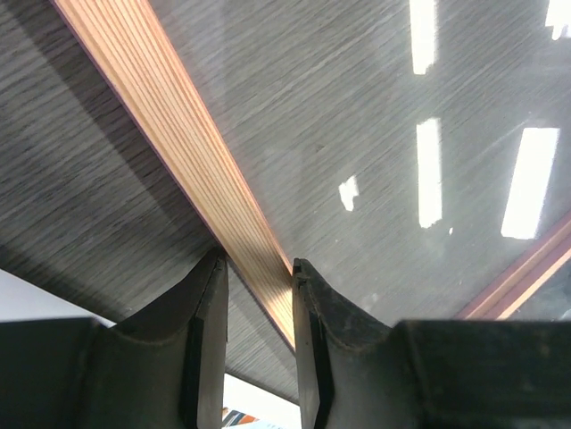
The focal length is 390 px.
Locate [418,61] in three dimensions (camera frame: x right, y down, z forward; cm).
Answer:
(5.7, -6.5, 16.5)

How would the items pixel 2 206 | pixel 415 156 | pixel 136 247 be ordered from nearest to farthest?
1. pixel 2 206
2. pixel 136 247
3. pixel 415 156

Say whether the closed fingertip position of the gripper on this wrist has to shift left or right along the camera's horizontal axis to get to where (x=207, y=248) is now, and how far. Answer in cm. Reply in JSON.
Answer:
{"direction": "left", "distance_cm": 2.1}

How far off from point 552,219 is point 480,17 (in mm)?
220

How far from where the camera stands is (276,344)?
7.84 inches

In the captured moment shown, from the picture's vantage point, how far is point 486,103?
205 mm

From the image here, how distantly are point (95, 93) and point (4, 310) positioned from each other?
7.2 cm

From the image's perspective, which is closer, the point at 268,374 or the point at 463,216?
the point at 268,374

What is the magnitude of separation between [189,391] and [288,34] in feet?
0.361

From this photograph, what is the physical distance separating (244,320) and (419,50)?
14.0cm

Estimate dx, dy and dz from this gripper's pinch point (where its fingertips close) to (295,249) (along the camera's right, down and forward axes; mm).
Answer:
(13, -3, 28)

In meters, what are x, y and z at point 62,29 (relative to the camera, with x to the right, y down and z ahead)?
(-0.056, -0.046, 0.094)

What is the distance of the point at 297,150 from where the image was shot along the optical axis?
15.1cm

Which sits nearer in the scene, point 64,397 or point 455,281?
point 64,397

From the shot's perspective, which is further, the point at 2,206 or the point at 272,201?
the point at 272,201

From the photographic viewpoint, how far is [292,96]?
139 millimetres

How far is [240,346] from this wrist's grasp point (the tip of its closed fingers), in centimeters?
5.9

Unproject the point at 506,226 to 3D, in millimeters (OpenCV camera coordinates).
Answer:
(160, 9, 284)

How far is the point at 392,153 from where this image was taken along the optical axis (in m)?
0.182

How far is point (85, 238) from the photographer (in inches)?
4.74

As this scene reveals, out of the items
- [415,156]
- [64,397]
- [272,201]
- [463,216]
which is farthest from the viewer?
[463,216]

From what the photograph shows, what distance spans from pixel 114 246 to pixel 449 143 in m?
0.168

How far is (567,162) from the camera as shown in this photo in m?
0.289

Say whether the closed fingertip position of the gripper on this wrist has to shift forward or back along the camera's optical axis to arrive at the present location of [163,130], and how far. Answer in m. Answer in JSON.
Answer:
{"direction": "back", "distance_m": 0.043}

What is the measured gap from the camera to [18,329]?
0.107 feet

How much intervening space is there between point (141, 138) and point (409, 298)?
0.660 feet

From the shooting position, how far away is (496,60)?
19.3 cm
